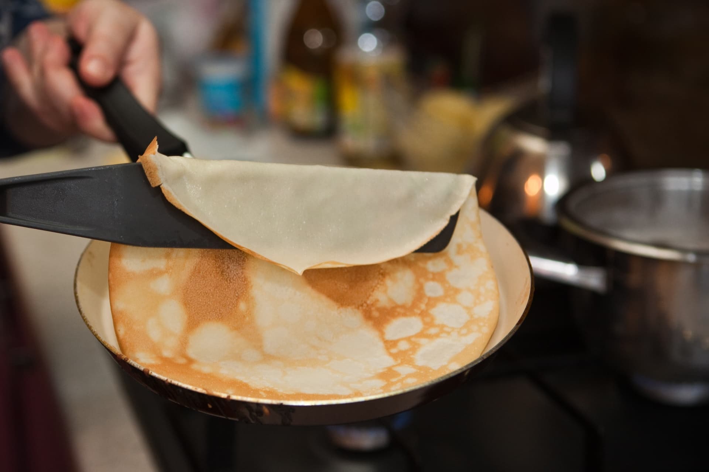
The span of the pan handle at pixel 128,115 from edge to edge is 1.0 inches.
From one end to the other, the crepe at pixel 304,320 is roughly 8.2 inches.
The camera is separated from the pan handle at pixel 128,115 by 24.8 inches.
